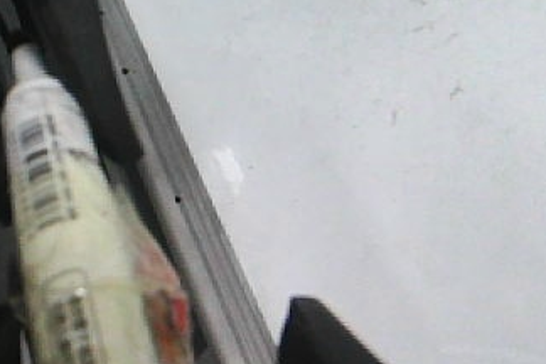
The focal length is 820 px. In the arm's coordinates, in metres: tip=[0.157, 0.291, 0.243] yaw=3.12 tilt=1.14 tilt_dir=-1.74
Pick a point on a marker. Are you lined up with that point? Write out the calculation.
Marker: at (78, 309)
Where the gripper would land if lowered straight down: (164, 361)
Error right in the picture ≈ -0.017 m
Error up in the picture ≈ -0.007 m (measured parallel to the ground, though from here the point appears above the landing spot)
Picture right, in the arm's axes = (cos(yaw), sin(yaw)) = (cos(3.12), sin(3.12)) = (-1.000, 0.022)
Picture up, in the arm's axes = (-sin(yaw), cos(yaw)) = (-0.022, -1.000)
Move = error right × picture right + error up × picture up = -0.017 × (-1.000, 0.022) + (-0.007) × (-0.022, -1.000) = (0.017, 0.007) m
Goal = tip + move = (0.157, 0.291) + (0.017, 0.007) = (0.174, 0.298) m
Length of the move = √(0.017² + 0.007²) = 0.018 m
Lined up (within 0.02 m)? 0.018 < 0.02, so yes
